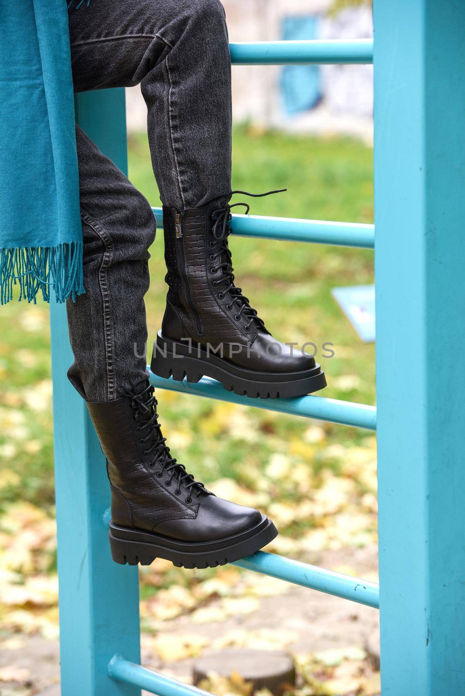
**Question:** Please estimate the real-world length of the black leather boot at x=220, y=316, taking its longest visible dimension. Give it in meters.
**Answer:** 0.35 m.

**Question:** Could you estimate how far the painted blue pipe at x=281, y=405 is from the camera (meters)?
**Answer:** 2.12 m.

